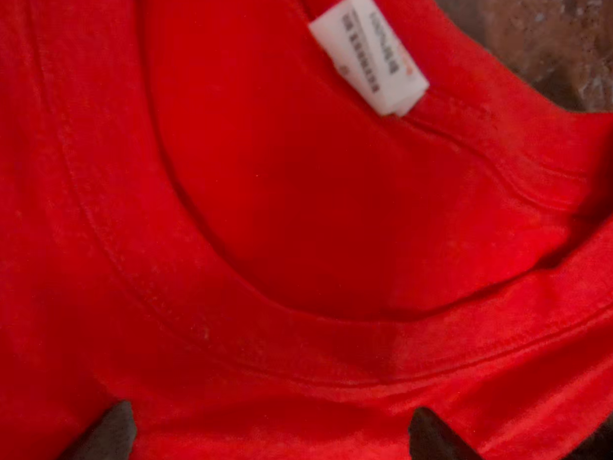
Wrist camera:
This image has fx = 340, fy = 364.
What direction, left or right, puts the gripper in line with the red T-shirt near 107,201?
left
